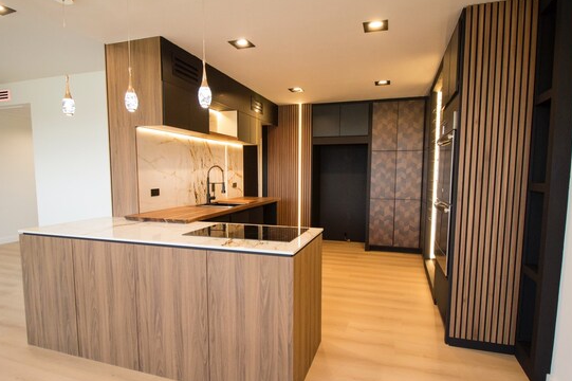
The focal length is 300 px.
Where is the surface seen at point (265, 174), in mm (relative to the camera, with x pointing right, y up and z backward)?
(-386, 313, -5906)

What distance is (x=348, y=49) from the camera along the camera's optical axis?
9.98 ft

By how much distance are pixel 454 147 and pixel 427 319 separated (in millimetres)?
1651

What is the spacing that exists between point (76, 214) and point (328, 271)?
3.83m

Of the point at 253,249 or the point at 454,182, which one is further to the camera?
the point at 454,182

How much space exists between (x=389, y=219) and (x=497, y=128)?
125 inches

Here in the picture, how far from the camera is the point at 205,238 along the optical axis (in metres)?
2.02

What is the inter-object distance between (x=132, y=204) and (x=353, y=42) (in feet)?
8.91

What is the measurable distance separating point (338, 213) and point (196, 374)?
4550 mm

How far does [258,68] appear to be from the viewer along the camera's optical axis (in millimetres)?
3660

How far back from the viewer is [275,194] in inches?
231

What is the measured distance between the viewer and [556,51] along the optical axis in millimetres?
1820

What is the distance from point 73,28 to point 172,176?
1615 mm

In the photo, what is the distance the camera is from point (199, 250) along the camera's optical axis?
1.86 meters

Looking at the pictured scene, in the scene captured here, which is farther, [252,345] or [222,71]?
[222,71]

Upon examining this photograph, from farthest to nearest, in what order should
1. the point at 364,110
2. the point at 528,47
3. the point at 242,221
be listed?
the point at 364,110, the point at 242,221, the point at 528,47

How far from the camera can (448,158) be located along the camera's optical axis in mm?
2655

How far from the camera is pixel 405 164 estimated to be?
5065mm

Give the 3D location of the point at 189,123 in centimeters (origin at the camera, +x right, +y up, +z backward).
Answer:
(-102, 71, -324)

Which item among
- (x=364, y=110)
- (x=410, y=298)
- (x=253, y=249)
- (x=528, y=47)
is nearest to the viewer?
(x=253, y=249)

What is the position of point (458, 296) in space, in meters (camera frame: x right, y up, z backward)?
(1.39, -0.86, -2.32)

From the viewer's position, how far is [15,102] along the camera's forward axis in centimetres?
494
